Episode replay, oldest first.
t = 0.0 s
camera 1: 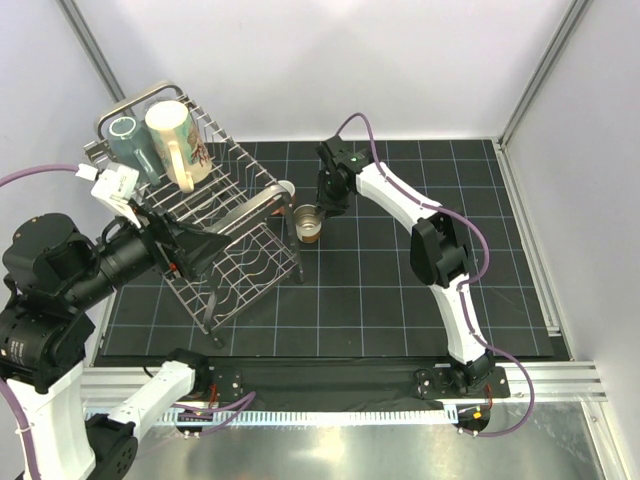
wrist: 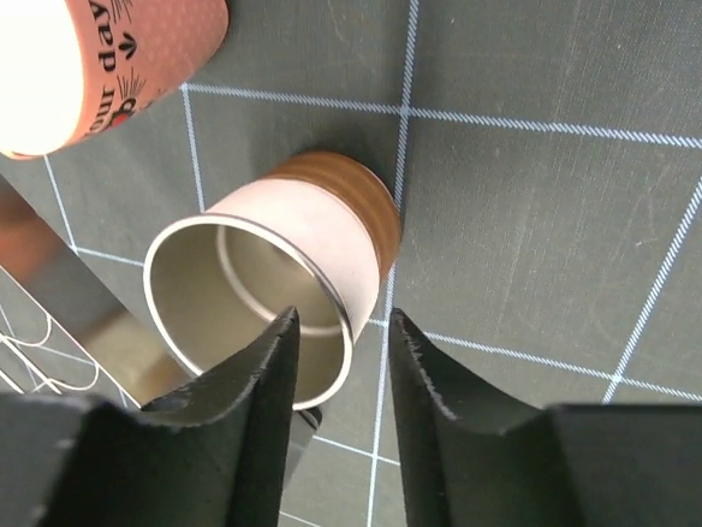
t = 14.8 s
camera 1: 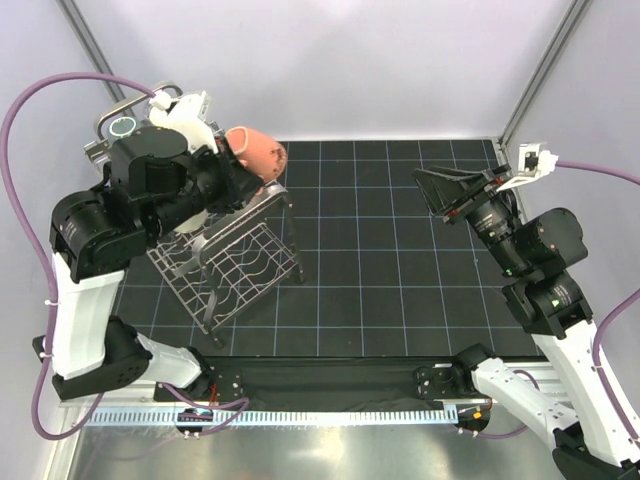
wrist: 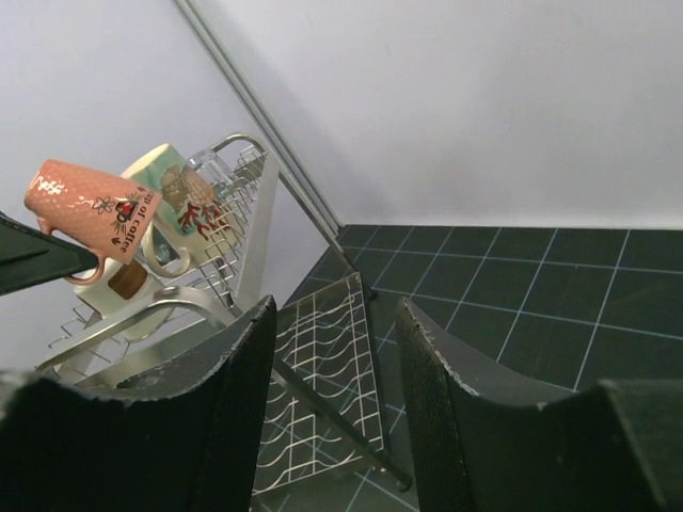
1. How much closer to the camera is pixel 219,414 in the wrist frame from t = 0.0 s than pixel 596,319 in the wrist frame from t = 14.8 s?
51.0 cm
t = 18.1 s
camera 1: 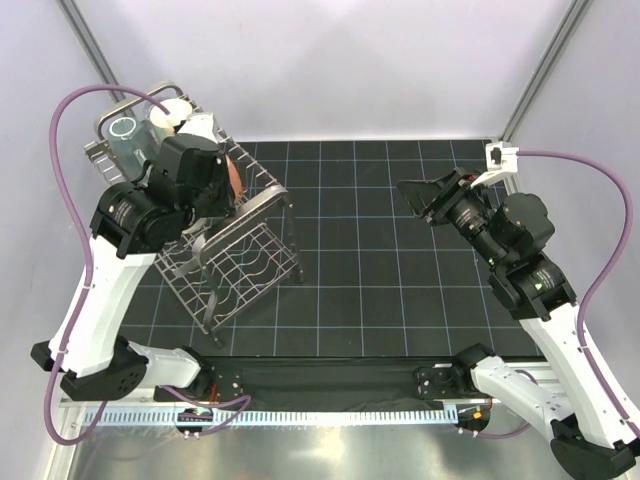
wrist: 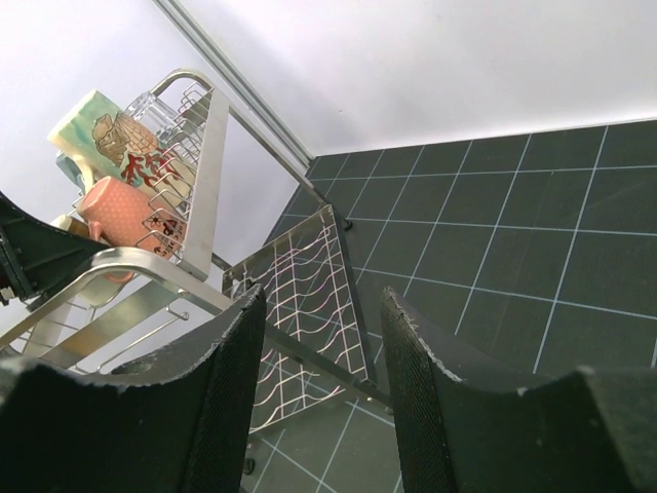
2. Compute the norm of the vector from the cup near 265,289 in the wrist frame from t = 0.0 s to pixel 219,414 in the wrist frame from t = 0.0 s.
13.1 cm
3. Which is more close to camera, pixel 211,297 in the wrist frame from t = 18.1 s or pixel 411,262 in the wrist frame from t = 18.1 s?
Pixel 211,297 in the wrist frame from t = 18.1 s
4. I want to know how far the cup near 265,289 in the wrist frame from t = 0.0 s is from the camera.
20.0 cm
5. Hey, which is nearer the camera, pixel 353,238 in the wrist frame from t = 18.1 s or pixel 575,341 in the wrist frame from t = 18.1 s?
Pixel 575,341 in the wrist frame from t = 18.1 s
